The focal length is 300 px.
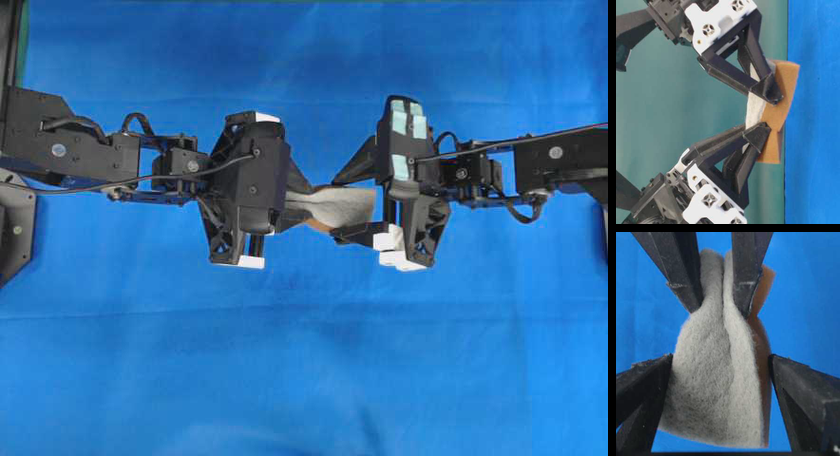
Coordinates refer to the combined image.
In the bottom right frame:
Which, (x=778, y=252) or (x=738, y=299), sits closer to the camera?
(x=738, y=299)

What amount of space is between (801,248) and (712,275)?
0.229 m

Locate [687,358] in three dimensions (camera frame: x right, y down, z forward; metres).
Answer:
(-0.021, 0.007, 0.155)

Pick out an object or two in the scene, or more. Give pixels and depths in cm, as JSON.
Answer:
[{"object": "sponge", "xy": [715, 386], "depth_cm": 15.6}]

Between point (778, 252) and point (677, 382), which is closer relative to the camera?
point (677, 382)

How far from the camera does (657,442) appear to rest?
29.0 cm

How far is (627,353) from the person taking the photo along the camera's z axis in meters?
0.322

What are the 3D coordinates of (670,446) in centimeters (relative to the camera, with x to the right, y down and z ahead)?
(-5.6, 9.9, 28.7)

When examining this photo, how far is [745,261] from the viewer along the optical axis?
0.136m

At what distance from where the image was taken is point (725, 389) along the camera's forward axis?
0.157 meters

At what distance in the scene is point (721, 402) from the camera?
0.511 feet

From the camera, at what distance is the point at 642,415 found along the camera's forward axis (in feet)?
0.404

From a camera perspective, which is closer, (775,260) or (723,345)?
(723,345)

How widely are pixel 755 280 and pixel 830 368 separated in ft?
0.657

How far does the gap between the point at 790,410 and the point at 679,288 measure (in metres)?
0.077

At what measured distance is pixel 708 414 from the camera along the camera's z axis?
155mm

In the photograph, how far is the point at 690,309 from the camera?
155mm

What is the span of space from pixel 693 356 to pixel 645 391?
0.047 m
